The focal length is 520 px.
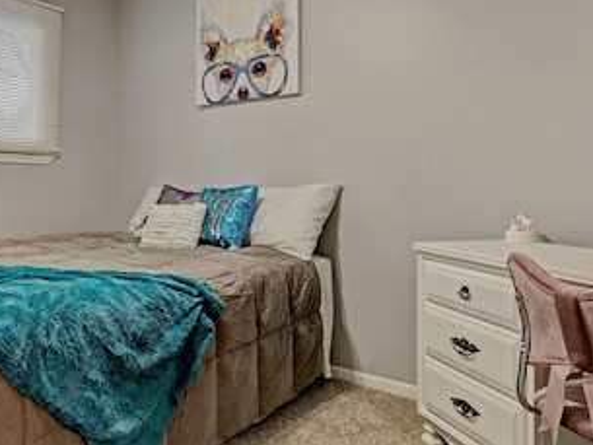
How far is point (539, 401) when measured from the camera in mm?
1615

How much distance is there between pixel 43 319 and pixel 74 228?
236cm

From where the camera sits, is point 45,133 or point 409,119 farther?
point 45,133

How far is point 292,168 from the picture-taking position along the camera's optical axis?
3.01m

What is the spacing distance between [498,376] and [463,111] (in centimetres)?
121

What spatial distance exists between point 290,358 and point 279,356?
0.10 meters

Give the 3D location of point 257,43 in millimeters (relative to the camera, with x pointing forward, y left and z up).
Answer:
(3033, 246, 1070)

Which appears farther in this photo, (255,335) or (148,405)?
(255,335)

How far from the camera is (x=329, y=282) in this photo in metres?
2.84

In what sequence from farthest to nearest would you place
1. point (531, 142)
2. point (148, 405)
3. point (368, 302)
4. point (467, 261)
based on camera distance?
point (368, 302), point (531, 142), point (467, 261), point (148, 405)

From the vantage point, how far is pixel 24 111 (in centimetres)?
311

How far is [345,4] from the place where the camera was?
9.14 feet

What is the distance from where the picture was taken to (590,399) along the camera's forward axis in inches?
54.4

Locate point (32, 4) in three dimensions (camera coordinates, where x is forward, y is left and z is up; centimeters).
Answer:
(308, 174, 144)

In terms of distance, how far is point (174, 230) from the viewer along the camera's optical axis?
2.82 metres

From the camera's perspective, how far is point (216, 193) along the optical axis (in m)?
3.00

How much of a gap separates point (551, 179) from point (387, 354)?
1.12m

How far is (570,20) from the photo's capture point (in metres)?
2.28

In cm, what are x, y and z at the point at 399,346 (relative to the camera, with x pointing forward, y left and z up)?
(276, -47, -60)

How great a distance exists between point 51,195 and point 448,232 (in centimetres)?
249

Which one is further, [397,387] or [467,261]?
[397,387]

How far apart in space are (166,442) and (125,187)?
2.41m

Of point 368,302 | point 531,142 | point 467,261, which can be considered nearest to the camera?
point 467,261
